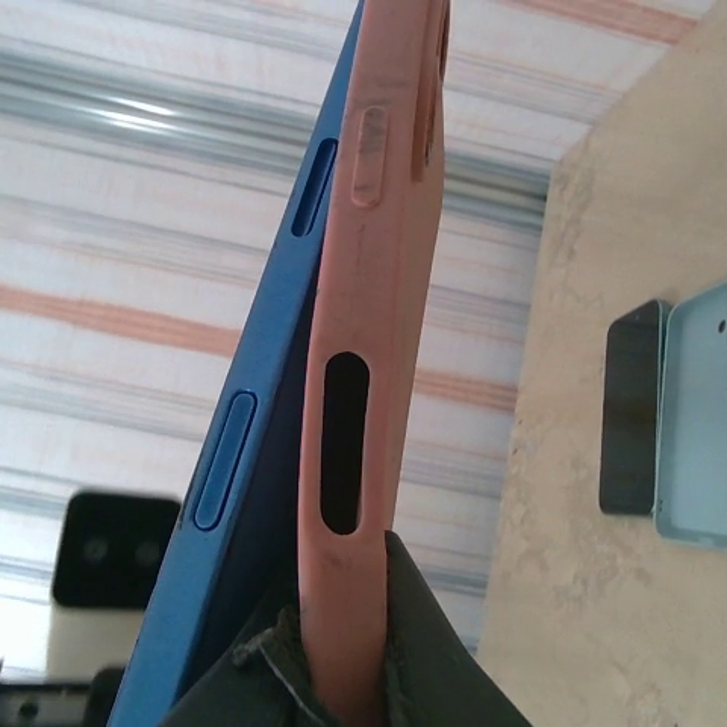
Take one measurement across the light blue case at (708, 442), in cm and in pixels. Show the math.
True span ~ 15.2 cm
Edges: (708, 547), (710, 288)
Apparent span = sqrt((710 - 708)**2 + (547 - 288)**2) = 259 px
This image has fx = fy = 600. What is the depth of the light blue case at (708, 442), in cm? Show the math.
Distance from the camera = focal length * true span / apparent span = 600 * 15.2 / 259 = 35.2 cm
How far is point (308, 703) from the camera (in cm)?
6.3
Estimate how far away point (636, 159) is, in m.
0.495
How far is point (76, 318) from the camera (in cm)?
70.3
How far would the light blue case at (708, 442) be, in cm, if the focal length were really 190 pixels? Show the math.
Distance from the camera = focal length * true span / apparent span = 190 * 15.2 / 259 = 11.2 cm
